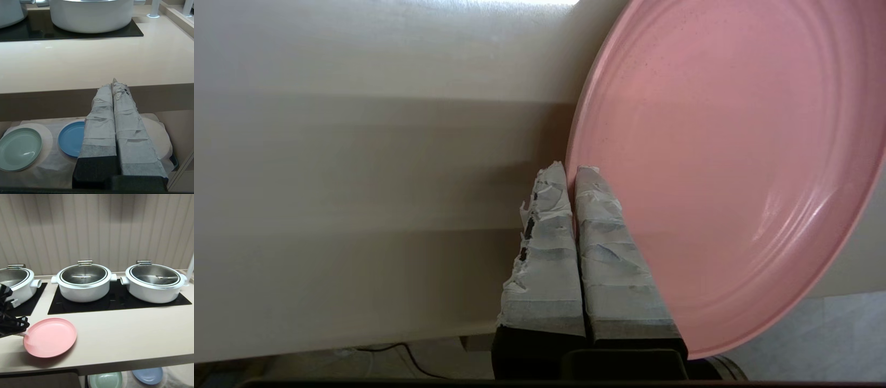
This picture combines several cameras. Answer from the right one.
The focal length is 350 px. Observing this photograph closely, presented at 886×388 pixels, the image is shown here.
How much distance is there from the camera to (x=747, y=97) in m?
0.18

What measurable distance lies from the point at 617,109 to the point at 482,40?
6.6 centimetres

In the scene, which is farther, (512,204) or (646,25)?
(512,204)

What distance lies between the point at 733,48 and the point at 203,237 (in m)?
0.25

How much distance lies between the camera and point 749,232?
212 millimetres

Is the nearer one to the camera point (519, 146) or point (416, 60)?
point (416, 60)

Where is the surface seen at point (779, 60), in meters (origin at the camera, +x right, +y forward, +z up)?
(0.121, 0.177, 0.070)

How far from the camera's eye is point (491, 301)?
7.72 inches

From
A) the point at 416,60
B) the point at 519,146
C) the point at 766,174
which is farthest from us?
the point at 766,174

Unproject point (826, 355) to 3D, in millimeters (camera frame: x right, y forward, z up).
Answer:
(1377, 1678, -761)

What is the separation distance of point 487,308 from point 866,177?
0.752ft

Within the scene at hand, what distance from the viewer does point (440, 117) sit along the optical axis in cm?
15.5

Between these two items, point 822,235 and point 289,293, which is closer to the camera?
point 289,293

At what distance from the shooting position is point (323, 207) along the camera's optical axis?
0.512 ft

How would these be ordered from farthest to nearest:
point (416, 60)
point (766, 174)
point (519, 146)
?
point (766, 174) > point (519, 146) > point (416, 60)

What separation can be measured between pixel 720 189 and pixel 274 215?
0.22 metres

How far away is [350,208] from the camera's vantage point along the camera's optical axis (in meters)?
0.16

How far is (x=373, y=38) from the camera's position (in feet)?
0.45

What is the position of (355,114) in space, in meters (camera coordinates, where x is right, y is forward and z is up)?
(-0.078, 0.146, 0.035)

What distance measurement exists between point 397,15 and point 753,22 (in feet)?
0.52

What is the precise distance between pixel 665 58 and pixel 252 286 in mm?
216

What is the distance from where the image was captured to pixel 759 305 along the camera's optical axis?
211 millimetres

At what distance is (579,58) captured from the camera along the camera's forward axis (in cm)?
16.0
